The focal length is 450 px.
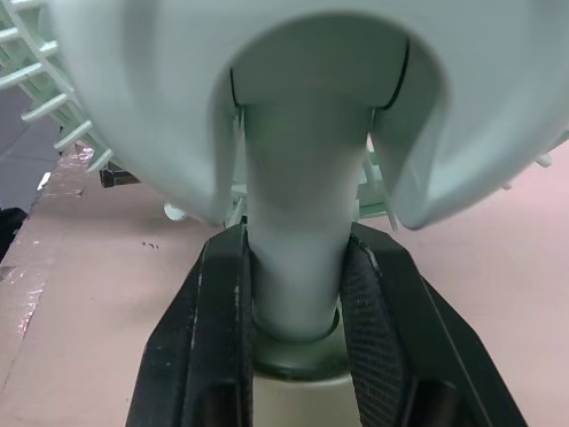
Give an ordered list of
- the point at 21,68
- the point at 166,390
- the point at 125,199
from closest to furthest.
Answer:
the point at 166,390
the point at 21,68
the point at 125,199

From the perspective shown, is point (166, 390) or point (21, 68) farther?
point (21, 68)

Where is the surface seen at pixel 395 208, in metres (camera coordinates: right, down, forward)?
(0.016, -0.001, 0.069)

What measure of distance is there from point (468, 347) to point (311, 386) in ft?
0.12

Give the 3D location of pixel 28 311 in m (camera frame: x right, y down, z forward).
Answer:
(-0.124, 0.047, 0.211)

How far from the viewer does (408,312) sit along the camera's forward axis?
0.07 meters

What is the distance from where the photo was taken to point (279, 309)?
0.294 feet

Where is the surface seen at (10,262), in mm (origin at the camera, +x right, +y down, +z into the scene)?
(-146, 26, 231)

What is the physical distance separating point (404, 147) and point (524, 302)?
0.21 m

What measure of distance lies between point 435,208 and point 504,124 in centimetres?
1.4

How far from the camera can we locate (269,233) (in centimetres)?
7.9

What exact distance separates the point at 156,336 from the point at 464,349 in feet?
0.14

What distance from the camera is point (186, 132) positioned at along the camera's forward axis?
57 millimetres

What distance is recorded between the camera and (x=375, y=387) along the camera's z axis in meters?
0.07

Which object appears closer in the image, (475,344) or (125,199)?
(475,344)

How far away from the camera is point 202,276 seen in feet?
0.24

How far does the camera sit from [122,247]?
0.24 metres

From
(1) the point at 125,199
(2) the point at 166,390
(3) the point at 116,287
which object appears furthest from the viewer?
(1) the point at 125,199

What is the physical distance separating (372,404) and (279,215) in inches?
1.31

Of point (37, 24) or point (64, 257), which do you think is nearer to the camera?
point (37, 24)

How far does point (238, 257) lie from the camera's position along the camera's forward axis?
0.254 ft

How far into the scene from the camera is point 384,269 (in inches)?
2.90

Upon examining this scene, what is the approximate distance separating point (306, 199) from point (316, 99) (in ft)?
0.06
